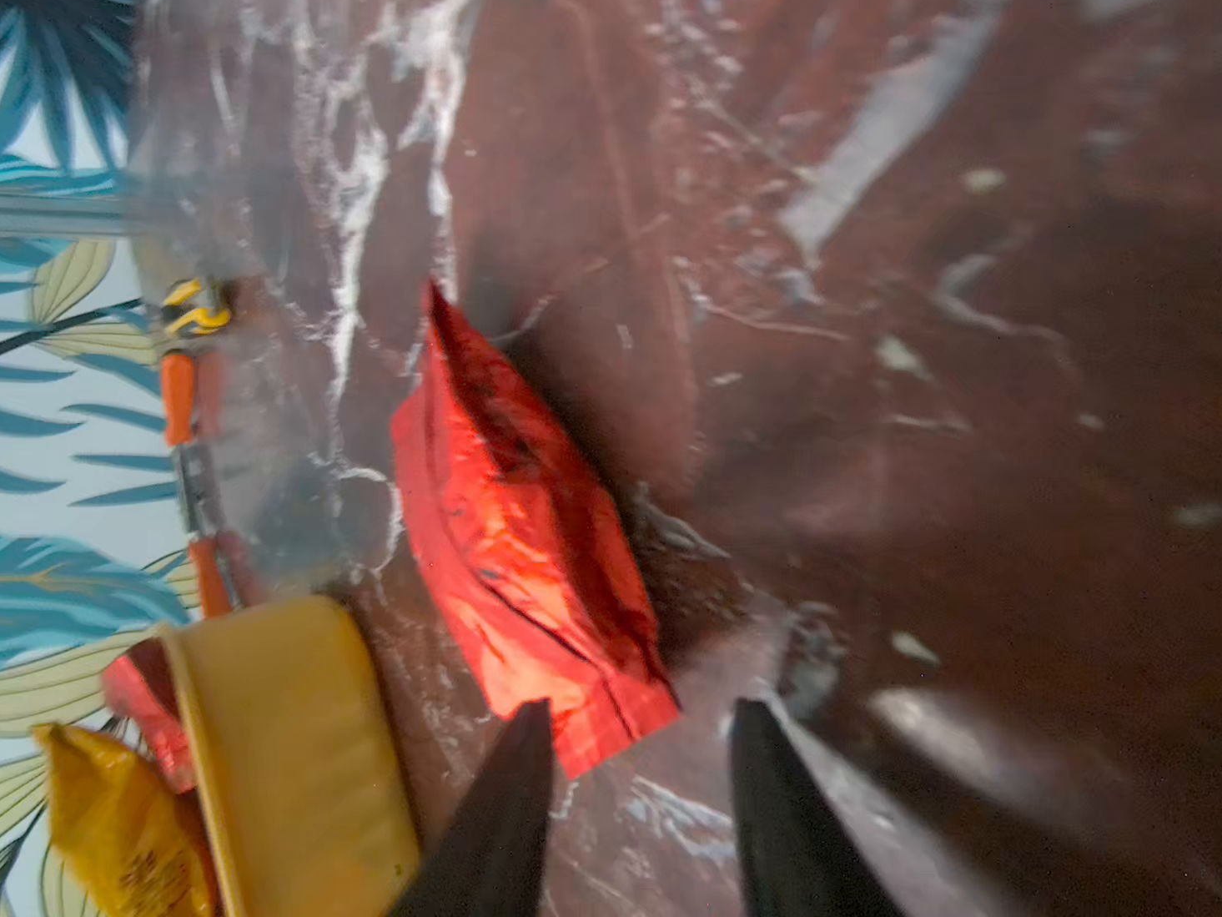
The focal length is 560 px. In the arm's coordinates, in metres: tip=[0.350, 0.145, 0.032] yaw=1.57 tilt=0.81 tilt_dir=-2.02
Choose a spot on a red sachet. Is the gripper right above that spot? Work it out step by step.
Red sachet: at (511, 518)
Spot straight below the gripper: (668, 710)
Error right in the picture ≈ -0.028 m
Error up in the picture ≈ 0.029 m
Picture right, in the arm's axes = (cos(yaw), sin(yaw)) = (cos(1.57), sin(1.57)) = (0.001, 1.000)
Picture up, in the arm's axes = (-sin(yaw), cos(yaw)) = (-1.000, 0.001)
Move = error right × picture right + error up × picture up = -0.028 × (0.001, 1.000) + 0.029 × (-1.000, 0.001) = (-0.029, -0.028) m
New position = tip + move = (0.350, 0.145) + (-0.029, -0.028) = (0.321, 0.117) m
Length of the move = √((-0.029)² + (-0.028)²) = 0.040 m
Lined up (within 0.02 m)? 0.040 ≥ 0.02, so no
